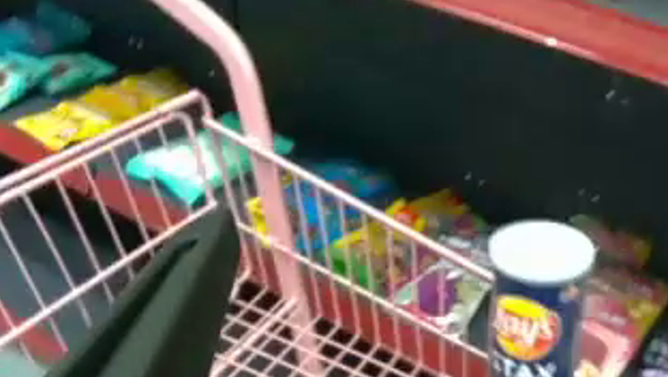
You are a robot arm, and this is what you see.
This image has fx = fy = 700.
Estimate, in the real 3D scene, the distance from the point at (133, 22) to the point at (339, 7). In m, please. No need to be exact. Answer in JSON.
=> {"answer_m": 0.43}
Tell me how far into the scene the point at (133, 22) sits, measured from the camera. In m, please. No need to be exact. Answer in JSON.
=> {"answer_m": 1.28}
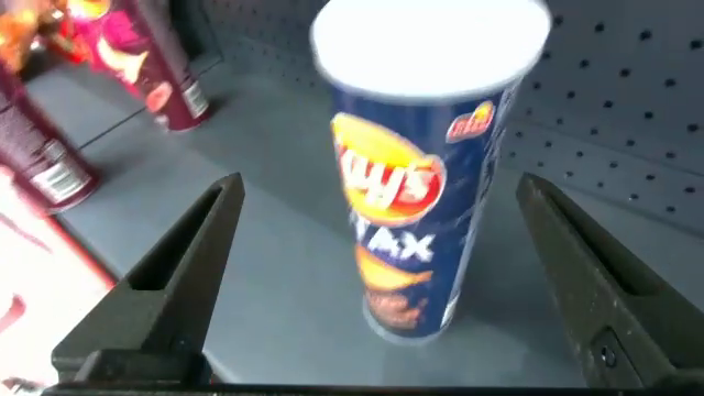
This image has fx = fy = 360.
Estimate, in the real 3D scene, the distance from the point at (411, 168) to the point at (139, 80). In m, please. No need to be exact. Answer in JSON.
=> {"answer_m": 0.37}
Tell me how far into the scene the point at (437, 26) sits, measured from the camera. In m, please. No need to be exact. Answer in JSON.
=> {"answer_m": 0.10}
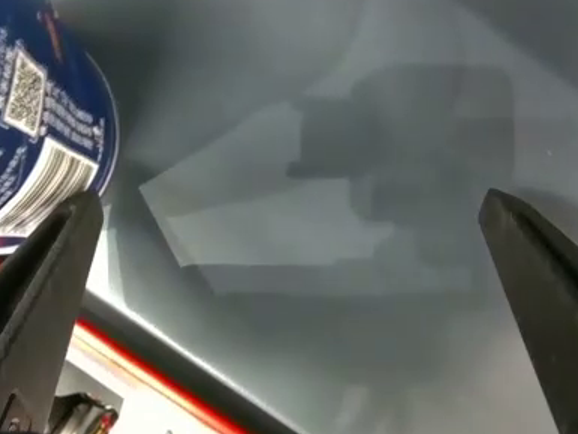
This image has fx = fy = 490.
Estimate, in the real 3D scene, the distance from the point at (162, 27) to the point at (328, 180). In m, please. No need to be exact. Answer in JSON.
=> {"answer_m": 0.07}
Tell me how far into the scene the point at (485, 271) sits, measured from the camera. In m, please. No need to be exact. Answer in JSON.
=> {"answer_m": 0.16}
